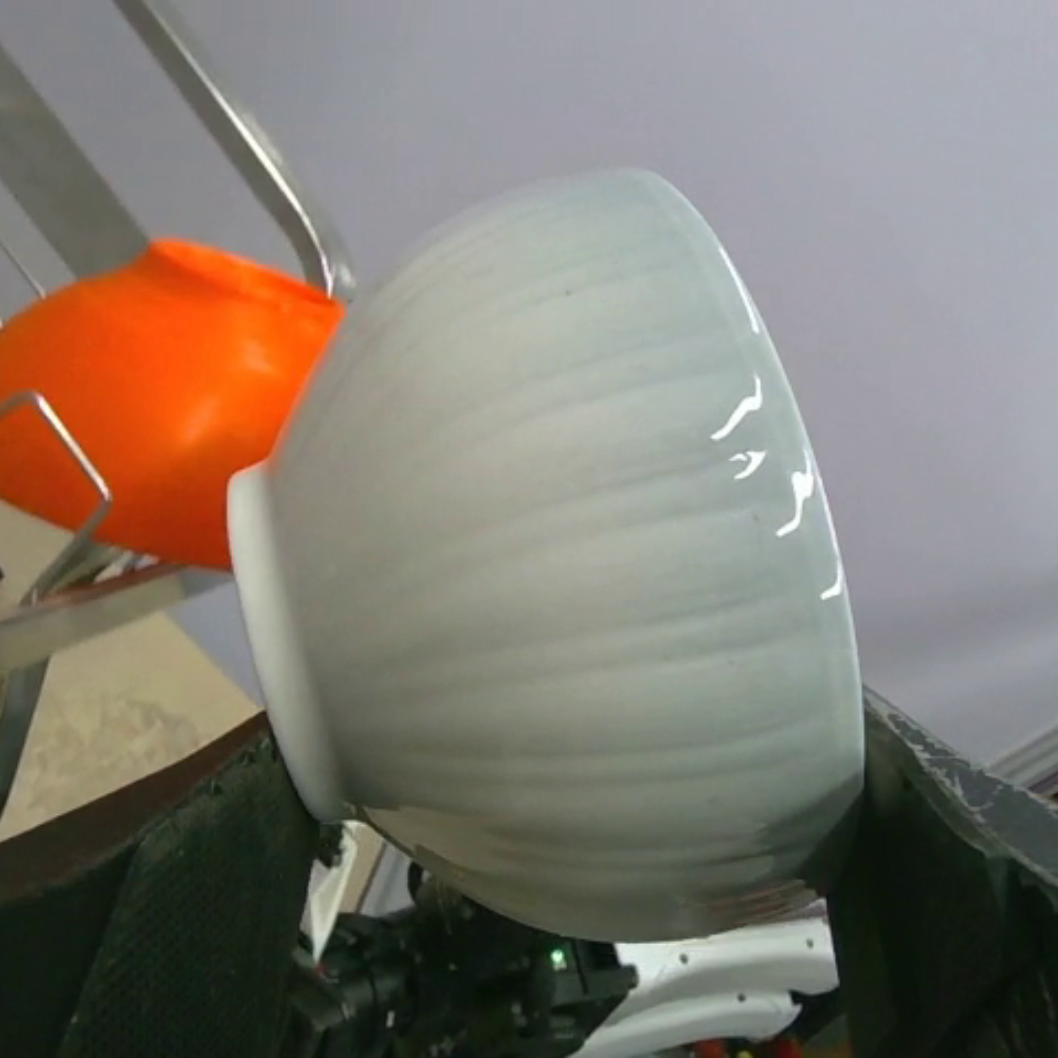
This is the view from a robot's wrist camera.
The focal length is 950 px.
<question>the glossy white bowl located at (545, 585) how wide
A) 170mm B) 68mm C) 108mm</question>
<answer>B) 68mm</answer>
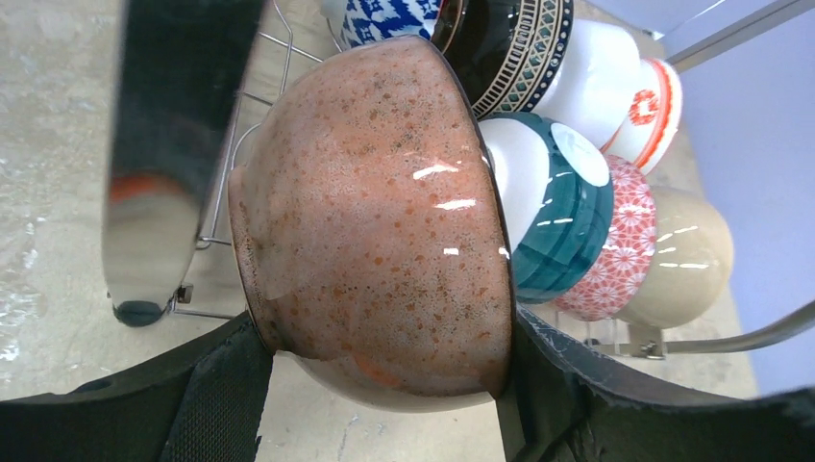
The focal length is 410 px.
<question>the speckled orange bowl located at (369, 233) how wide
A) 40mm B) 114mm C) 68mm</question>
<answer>C) 68mm</answer>
